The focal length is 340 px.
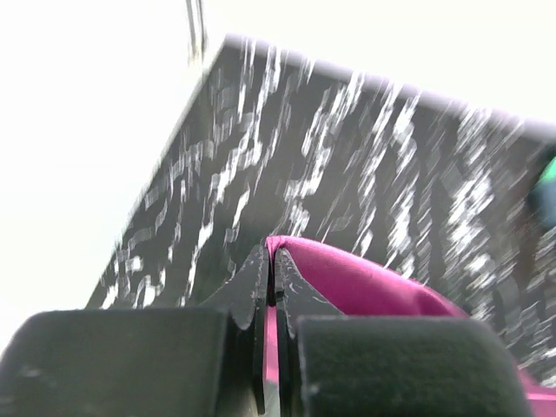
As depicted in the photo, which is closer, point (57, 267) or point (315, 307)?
point (315, 307)

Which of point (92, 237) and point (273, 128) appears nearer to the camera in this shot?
point (92, 237)

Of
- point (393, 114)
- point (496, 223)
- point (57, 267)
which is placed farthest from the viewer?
point (393, 114)

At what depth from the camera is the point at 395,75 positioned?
0.641 meters

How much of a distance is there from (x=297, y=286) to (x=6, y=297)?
1.456 feet

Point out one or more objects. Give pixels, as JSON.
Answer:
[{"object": "cloth", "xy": [365, 278]}]

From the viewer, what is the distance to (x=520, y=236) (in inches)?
21.20

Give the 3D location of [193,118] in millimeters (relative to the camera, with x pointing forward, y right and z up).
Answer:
(564, -143, 155)

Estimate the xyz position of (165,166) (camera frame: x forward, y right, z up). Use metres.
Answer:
(0.523, -0.176, 0.070)

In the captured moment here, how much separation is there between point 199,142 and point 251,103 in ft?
0.391

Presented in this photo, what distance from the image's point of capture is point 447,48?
1.852 feet

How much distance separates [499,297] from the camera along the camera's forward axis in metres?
0.494

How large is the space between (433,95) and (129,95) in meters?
0.538

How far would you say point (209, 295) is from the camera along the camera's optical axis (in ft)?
0.293

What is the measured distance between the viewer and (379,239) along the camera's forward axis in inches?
20.13

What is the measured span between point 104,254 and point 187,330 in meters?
0.479

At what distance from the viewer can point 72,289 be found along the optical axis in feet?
1.436

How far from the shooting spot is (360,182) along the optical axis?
547 mm
